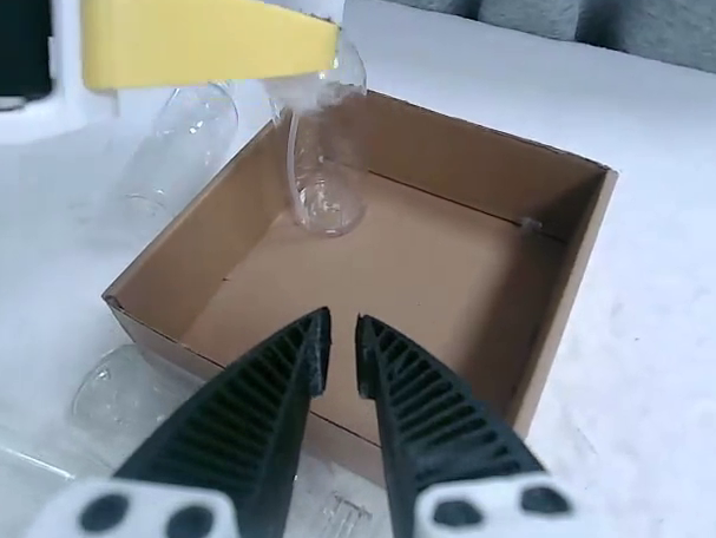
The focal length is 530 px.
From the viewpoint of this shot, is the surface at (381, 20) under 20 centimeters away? no
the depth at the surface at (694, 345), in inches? around 9.7 inches
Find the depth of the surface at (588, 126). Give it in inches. around 13.8 inches
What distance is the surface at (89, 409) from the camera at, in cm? around 23.0 centimeters
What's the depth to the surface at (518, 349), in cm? around 24.4 centimeters
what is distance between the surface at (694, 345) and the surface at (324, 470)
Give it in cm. around 17.9 centimeters
